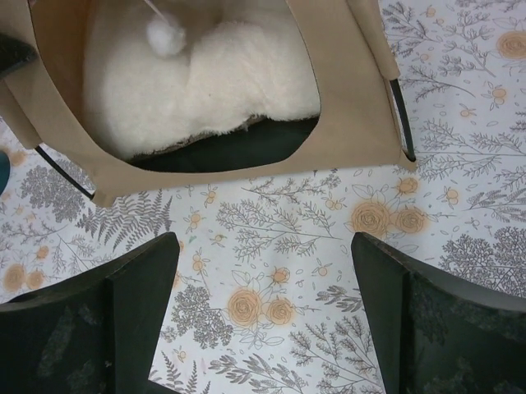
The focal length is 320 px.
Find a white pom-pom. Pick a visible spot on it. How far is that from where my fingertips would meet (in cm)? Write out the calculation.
Where the fingertips would meet: at (262, 242), depth ≈ 14.9 cm
White pom-pom: at (167, 37), depth ≈ 33.4 cm
Ahead = object depth − fingertip depth = 33.4 − 14.9 = 18.5 cm
Right of the fingertips ≈ -10.2 cm
Down from the fingertips ≈ -19.0 cm
Total distance = √(ahead² + right² + down²) = √(18.5² + (-10.2)² + (-19.0)²) = 28.4 cm
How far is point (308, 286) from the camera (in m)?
0.35
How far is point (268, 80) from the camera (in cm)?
33.6
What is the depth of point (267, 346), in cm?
34.6
